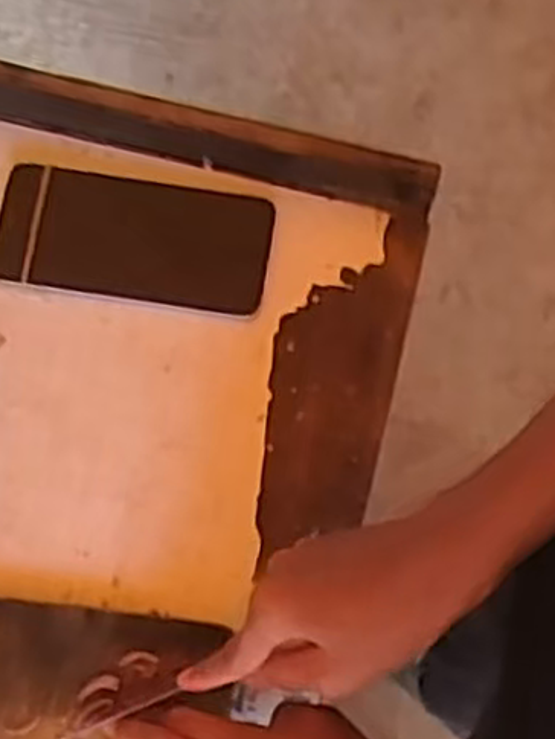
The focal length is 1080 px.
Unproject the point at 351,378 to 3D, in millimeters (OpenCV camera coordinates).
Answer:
(43, 6, 628)

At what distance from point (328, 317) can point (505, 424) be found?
3.064ft

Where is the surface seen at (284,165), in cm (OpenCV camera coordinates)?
(0.4, -12.4, 65.9)

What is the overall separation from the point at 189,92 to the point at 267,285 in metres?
0.980

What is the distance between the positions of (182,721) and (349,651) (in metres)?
0.111

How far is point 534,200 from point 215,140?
35.31 inches

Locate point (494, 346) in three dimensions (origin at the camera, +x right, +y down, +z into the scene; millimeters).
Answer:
(305, -31, 1508)

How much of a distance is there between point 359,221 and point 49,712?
33.5 cm

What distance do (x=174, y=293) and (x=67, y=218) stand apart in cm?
8.0

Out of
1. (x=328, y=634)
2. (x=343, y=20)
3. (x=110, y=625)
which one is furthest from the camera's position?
(x=343, y=20)

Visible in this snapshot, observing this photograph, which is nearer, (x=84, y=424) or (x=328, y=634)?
(x=328, y=634)

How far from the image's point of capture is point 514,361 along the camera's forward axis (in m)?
1.512

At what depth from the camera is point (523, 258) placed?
1464 mm

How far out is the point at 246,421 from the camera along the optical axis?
2.056ft

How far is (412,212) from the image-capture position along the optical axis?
650 millimetres

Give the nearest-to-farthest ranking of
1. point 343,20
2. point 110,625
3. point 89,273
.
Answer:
point 110,625 < point 89,273 < point 343,20

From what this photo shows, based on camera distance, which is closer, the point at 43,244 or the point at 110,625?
the point at 110,625

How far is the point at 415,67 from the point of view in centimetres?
159.9

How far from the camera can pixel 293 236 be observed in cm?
65.7

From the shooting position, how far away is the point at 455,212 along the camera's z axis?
60.23 inches

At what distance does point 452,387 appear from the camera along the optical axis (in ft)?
4.926

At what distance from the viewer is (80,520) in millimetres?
610

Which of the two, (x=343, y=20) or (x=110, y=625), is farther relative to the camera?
(x=343, y=20)
